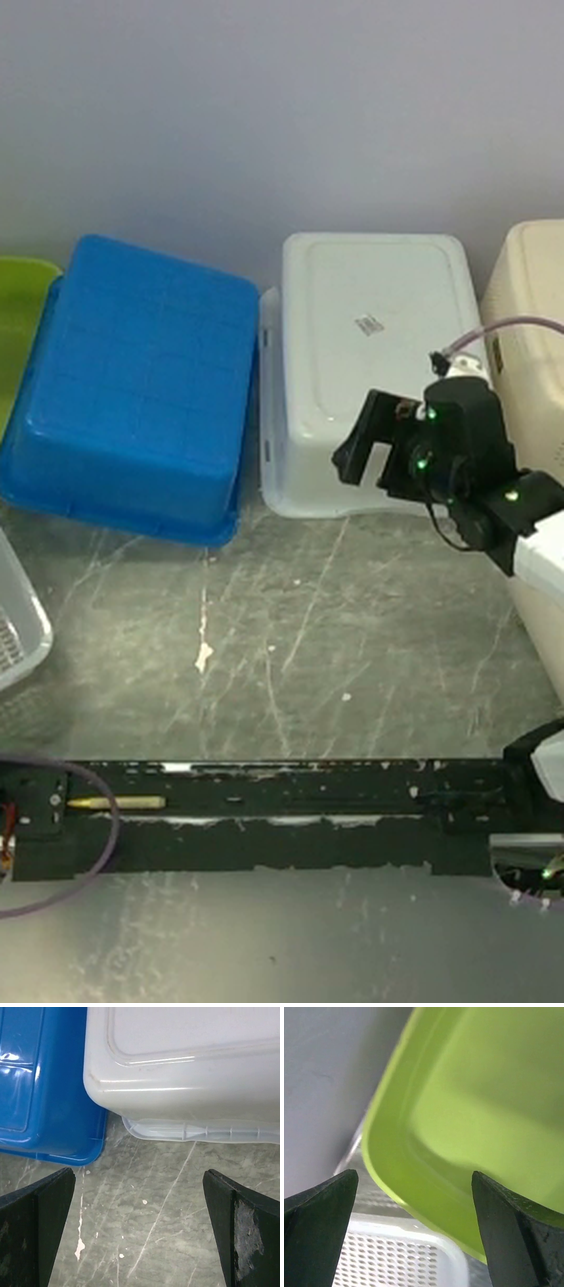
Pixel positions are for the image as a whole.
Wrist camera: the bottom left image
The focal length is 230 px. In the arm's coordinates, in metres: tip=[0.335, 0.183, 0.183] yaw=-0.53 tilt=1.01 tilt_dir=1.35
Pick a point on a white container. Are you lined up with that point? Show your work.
White container: at (207, 1059)
Spot straight below the gripper: (202, 1164)
Offset right in the image ≈ 0.037 m
Offset up in the image ≈ 0.079 m
Image right, in the arm's axes = (cos(yaw), sin(yaw)) = (cos(-0.53), sin(-0.53)) = (0.863, -0.506)
Image up, in the arm's axes = (-sin(yaw), cos(yaw)) = (0.506, 0.863)
Move = offset right × image right + offset up × image up = 0.037 × (0.863, -0.506) + 0.079 × (0.506, 0.863) = (0.072, 0.049) m
Target = tip + move = (0.335, 0.183) + (0.072, 0.049) = (0.407, 0.232) m
Distance to move = √(0.072² + 0.049²) = 0.087 m
Lined up (within 0.02 m)? 0.087 ≥ 0.02, so no
